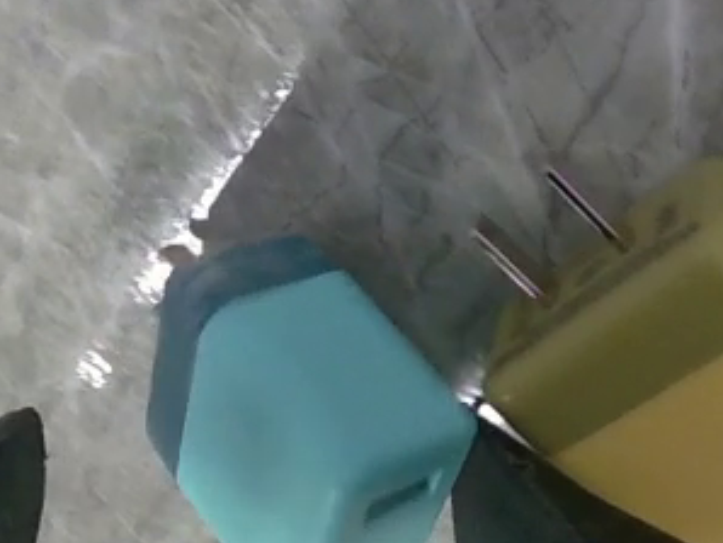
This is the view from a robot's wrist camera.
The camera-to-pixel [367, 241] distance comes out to fifteen centimetres.
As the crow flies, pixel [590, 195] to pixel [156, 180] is seven centimetres.
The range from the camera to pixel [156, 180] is sixteen centimetres.
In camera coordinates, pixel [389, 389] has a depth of twelve centimetres.
